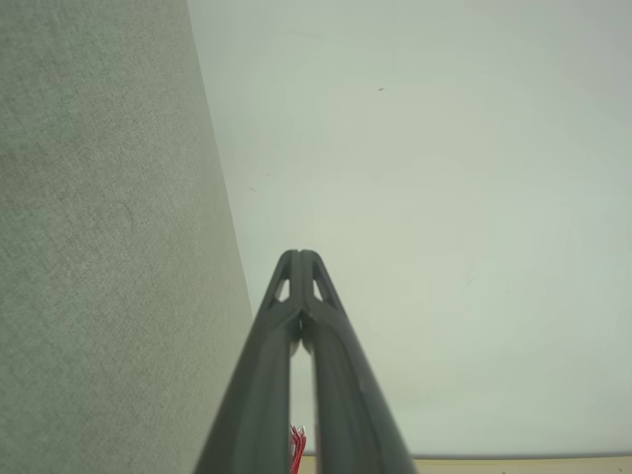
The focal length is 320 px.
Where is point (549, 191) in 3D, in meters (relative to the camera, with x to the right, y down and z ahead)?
(0.412, -0.079, 0.593)

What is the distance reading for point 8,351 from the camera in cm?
11.8

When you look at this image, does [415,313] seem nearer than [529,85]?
No

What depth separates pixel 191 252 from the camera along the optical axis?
0.979 feet

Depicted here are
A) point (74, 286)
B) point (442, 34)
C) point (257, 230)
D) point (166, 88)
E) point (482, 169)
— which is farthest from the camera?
point (257, 230)

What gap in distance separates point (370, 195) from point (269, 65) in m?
0.299

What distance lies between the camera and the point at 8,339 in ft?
0.389

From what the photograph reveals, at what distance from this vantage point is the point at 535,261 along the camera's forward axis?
2.158 ft

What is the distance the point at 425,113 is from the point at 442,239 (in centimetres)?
23.6

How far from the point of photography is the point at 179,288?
10.57 inches

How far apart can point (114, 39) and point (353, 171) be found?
48.3 centimetres

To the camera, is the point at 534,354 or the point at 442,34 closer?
the point at 442,34

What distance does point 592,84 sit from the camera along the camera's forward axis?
1.651ft

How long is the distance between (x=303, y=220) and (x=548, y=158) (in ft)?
1.467

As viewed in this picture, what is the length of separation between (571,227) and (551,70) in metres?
0.287

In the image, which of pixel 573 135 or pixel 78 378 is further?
pixel 573 135

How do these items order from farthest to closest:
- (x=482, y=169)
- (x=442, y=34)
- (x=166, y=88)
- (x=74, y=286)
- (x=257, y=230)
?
(x=257, y=230) → (x=482, y=169) → (x=442, y=34) → (x=166, y=88) → (x=74, y=286)

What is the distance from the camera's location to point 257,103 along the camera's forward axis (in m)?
0.563

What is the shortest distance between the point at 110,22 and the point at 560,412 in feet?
3.812

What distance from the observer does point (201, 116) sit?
14.28 inches

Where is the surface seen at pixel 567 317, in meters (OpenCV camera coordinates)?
(0.549, 0.177, 0.721)

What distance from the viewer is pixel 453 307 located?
2.327 feet

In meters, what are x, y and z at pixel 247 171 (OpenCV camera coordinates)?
(-0.134, -0.130, 0.629)
